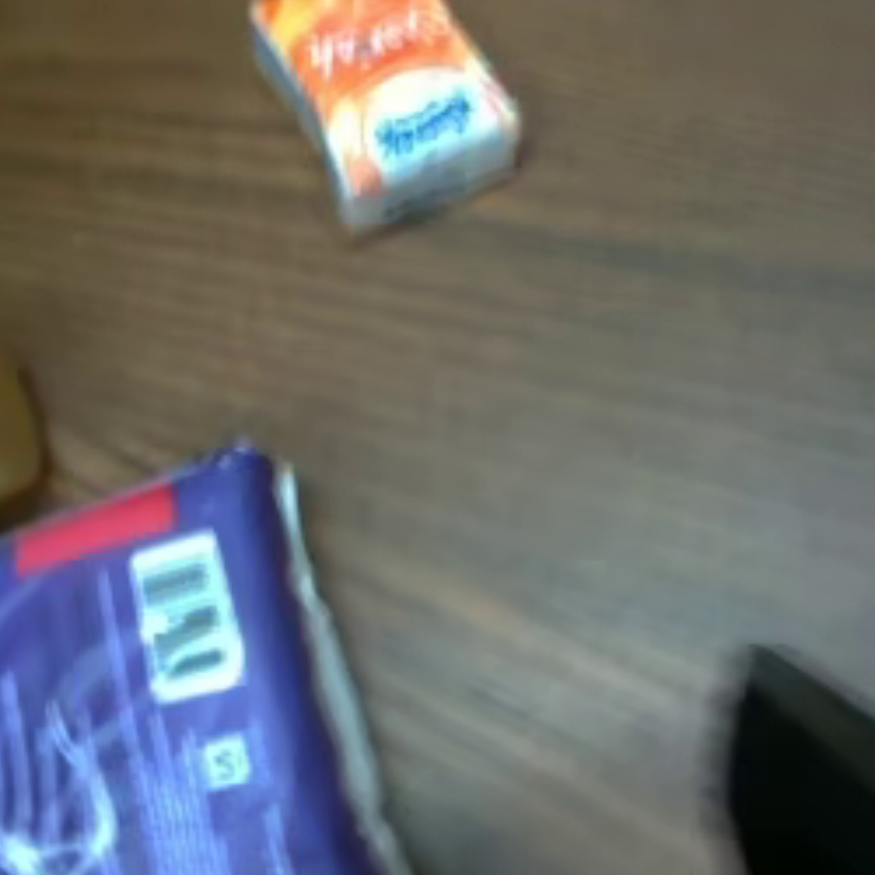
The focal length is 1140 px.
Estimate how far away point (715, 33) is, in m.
0.331
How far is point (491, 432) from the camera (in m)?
0.300
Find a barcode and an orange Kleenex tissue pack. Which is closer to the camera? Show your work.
Barcode: at (194, 638), depth ≈ 23.8 cm
Orange Kleenex tissue pack: at (372, 61), depth ≈ 31.3 cm
Comparison: 23.8 < 31.3
Closer to the camera: barcode
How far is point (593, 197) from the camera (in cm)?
31.9
